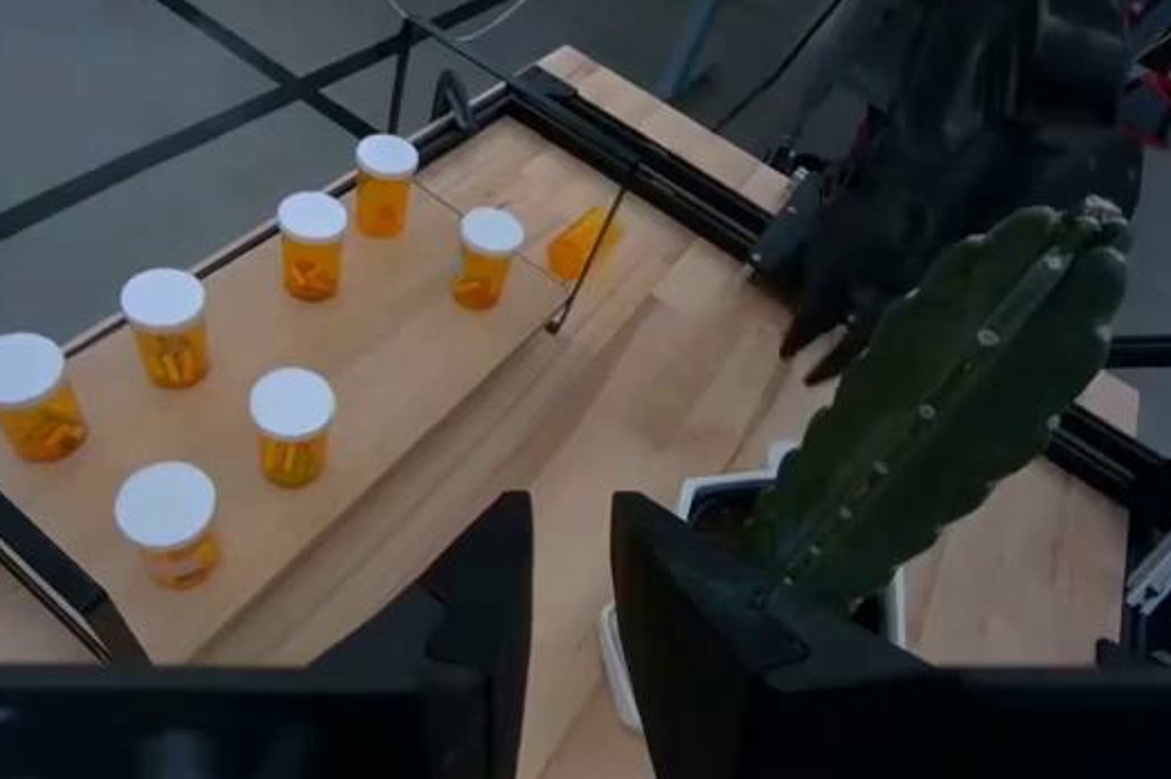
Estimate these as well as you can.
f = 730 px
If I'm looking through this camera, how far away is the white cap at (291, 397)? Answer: ~15.7 inches.
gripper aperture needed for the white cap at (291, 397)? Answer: ~1.7 inches.
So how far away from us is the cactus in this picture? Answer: ~9.0 inches.
